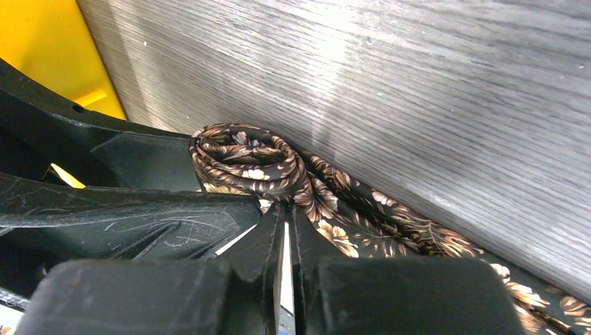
which farther pixel (585, 93) or pixel (220, 28) = Pixel (220, 28).
which farther pixel (329, 28) or pixel (302, 173) = Pixel (302, 173).
which farther pixel (477, 250) or pixel (469, 107) = Pixel (477, 250).
range to pixel (189, 54) = 149 mm.
pixel (220, 28) ↔ pixel (469, 107) distance = 100 mm.
